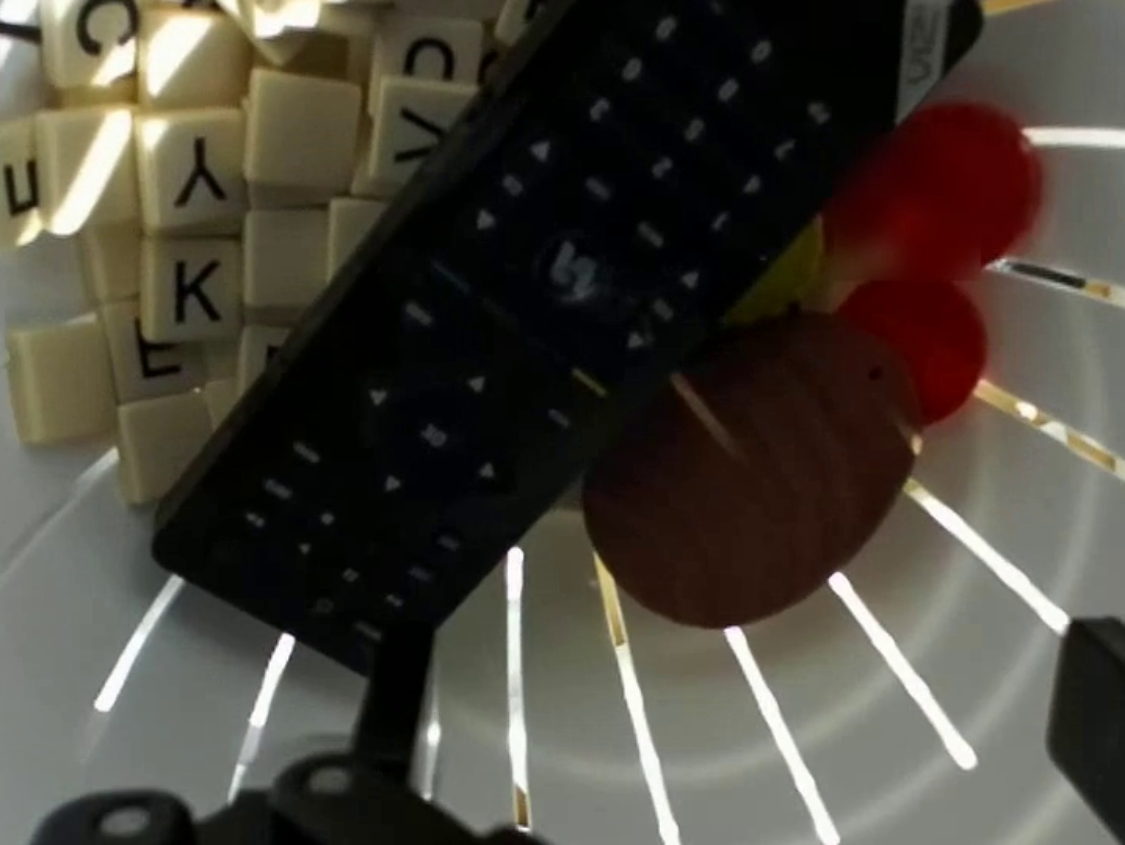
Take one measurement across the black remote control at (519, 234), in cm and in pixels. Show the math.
Physical size: about 5.4 cm
Edges: (431, 158), (673, 367)
Size in pixels = sqrt((673 - 431)^2 + (367 - 158)^2) = 320 px
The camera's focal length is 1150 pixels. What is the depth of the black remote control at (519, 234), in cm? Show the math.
Depth = focal length * physical size / size in pixels = 1150 * 5.4 / 320 = 19.4 cm
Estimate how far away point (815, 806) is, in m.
0.228
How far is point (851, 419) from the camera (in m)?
0.219
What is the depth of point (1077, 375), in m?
0.213
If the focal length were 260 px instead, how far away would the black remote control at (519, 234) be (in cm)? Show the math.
Depth = focal length * physical size / size in pixels = 260 * 5.4 / 320 = 4.4 cm
